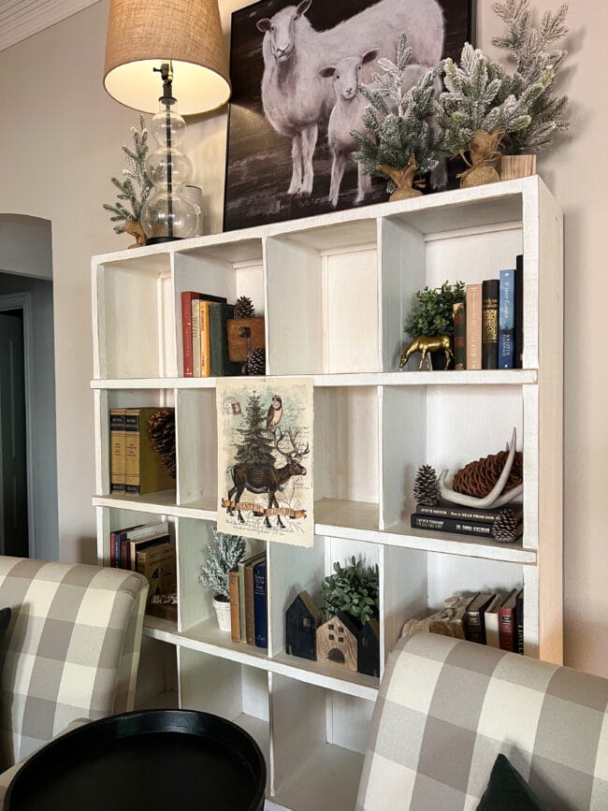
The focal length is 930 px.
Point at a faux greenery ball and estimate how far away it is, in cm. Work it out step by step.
Pixel: (352, 590)
Edge pixels: (334, 563), (373, 616)
Size in pixels = √((373 - 334)² + (616 - 563)²) = 66 px
True size ≈ 15.2 cm
Distance from the camera = focal length × true size / size in pixels = 930 × 15.2 / 66 = 214.2 cm
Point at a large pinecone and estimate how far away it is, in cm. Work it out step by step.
Pixel: (487, 474)
Edge pixels: (452, 485), (523, 464)
Size in pixels = √((523 - 452)² + (485 - 464)²) = 74 px
True size ≈ 15.3 cm
Distance from the camera = focal length × true size / size in pixels = 930 × 15.3 / 74 = 192.3 cm
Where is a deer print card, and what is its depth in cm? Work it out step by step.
Pixel: (265, 457)
Edge pixels: (261, 379), (270, 540)
Size in pixels = √((270 - 261)² + (540 - 379)²) = 161 px
True size ≈ 36.2 cm
Distance from the camera = focal length × true size / size in pixels = 930 × 36.2 / 161 = 209.1 cm
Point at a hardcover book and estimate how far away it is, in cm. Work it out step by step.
Pixel: (519, 312)
Edge pixels: (518, 368), (519, 253)
Size in pixels = √((519 - 518)² + (368 - 253)²) = 115 px
True size ≈ 22.2 cm
Distance from the camera = focal length × true size / size in pixels = 930 × 22.2 / 115 = 179.5 cm
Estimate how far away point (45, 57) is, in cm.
282.0
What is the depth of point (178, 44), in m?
2.131
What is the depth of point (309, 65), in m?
2.237
